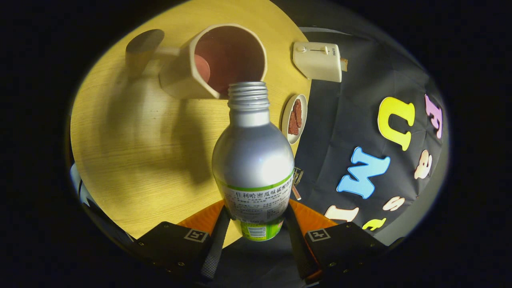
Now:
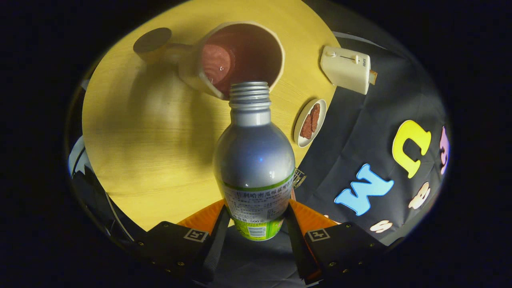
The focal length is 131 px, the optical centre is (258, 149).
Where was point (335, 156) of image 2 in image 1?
[325, 147]
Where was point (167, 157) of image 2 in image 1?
[163, 176]
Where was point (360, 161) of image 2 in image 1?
[351, 146]
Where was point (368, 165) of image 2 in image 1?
[360, 148]
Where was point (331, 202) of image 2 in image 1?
[333, 192]
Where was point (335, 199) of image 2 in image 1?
[336, 188]
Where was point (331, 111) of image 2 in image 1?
[311, 104]
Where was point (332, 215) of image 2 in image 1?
[338, 203]
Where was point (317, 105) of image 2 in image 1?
[297, 101]
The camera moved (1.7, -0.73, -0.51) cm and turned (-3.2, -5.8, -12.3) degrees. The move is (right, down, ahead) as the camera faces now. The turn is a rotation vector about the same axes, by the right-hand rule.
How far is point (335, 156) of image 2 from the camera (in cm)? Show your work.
Match in image 1: (325, 147)
Lens distortion: too large to triangulate
Estimated depth ≈ 63.7 cm
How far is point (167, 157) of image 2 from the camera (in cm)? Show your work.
Match in image 1: (163, 176)
Lens distortion: too large to triangulate
Estimated depth ≈ 18.5 cm
